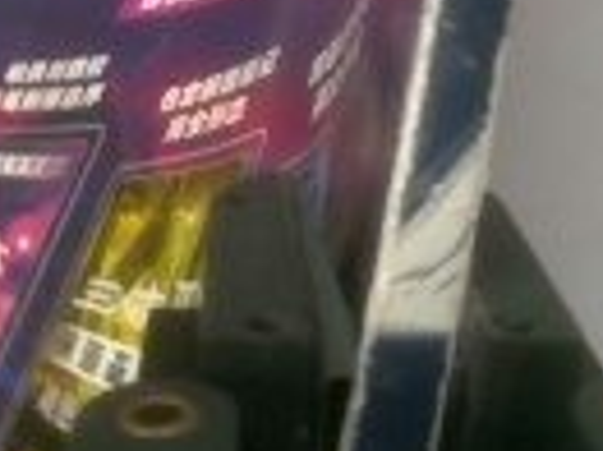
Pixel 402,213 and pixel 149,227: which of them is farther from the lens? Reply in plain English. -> The more distant is pixel 149,227.
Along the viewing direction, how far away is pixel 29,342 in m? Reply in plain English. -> Around 0.175 m.
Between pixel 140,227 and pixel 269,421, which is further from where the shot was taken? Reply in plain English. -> The more distant is pixel 140,227.
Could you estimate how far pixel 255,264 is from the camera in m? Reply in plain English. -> Depth: 0.087 m.
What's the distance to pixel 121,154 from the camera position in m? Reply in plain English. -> 0.183 m, roughly.
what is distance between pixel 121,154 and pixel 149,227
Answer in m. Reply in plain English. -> Around 0.018 m.
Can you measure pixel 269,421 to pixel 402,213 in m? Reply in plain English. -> Approximately 0.018 m.
